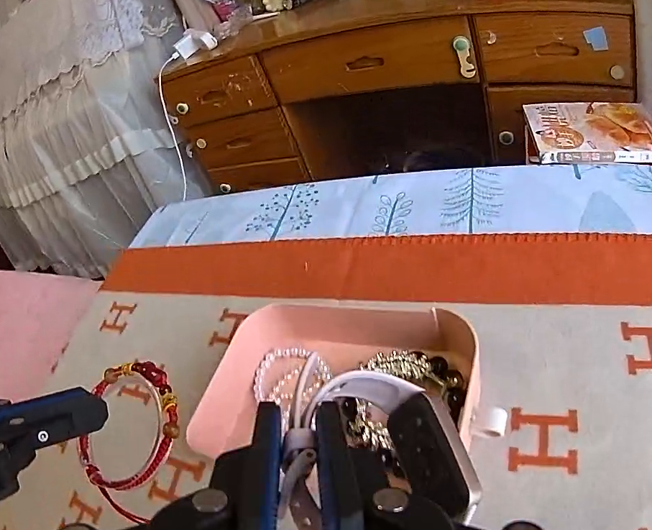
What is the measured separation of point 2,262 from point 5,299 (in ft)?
8.059

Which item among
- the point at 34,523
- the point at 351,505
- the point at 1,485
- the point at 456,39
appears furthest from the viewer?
the point at 456,39

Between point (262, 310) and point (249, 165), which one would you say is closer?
point (262, 310)

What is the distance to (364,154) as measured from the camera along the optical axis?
1.373 m

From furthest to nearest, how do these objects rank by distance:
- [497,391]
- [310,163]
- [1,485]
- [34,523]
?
[310,163], [34,523], [497,391], [1,485]

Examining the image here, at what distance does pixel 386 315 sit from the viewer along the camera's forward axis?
0.298 meters

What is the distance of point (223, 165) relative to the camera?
127.4cm

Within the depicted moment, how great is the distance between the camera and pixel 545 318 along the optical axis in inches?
11.74

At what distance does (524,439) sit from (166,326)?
0.350 meters

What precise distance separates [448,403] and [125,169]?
1286 mm

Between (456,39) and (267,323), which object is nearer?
(267,323)

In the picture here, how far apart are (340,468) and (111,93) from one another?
1.344 m

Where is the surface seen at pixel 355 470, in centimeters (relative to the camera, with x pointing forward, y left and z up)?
(8.9, -0.7, -4.5)

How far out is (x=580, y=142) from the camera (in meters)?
0.588

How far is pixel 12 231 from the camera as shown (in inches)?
72.17

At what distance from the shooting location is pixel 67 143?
1263 millimetres

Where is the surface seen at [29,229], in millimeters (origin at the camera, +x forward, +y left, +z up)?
(1657, 1332, 185)

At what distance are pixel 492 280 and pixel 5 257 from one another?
11.597 feet

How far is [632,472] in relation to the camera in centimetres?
19.8

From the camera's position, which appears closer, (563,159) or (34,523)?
(34,523)

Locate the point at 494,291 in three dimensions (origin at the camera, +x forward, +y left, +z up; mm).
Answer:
(332, -134, -19)

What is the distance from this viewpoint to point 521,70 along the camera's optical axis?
2.563 feet

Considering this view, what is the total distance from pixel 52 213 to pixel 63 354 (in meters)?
1.372
